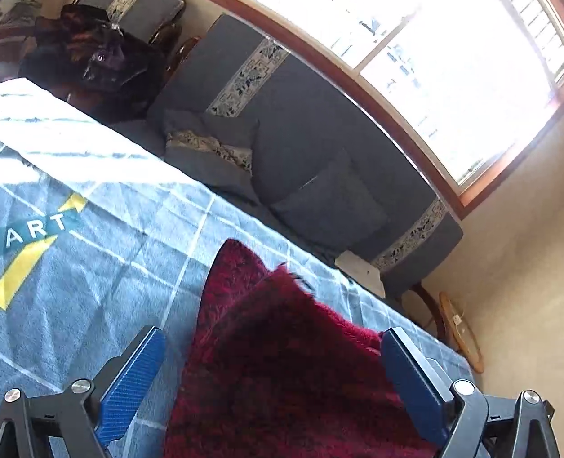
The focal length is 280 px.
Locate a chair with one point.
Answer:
[155,8]

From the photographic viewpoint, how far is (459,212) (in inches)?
54.34

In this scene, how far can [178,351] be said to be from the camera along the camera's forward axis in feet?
0.63

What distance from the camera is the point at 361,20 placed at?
3.469 feet

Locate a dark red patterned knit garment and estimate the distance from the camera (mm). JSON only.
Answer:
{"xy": [283, 386], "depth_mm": 197}

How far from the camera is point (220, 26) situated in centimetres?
86.6

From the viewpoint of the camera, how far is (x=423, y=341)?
0.52 m

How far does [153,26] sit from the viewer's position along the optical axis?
820 millimetres

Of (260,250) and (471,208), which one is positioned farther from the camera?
(471,208)

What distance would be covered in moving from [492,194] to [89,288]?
1.84m

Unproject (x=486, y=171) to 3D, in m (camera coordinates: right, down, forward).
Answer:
(1.249, -0.378, 1.323)

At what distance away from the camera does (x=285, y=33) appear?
990 millimetres

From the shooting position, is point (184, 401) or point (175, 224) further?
point (175, 224)

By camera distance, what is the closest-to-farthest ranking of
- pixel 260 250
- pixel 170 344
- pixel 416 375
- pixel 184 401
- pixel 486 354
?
pixel 416 375 → pixel 184 401 → pixel 170 344 → pixel 260 250 → pixel 486 354

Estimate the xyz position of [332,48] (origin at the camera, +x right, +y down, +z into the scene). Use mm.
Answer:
(257, -905, 1149)

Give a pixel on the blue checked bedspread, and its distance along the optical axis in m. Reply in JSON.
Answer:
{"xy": [45, 286], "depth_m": 0.146}

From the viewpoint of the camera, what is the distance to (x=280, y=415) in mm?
180

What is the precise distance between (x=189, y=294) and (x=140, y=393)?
0.17 m

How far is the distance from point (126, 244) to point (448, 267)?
71.94 inches

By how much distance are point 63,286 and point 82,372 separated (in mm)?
69
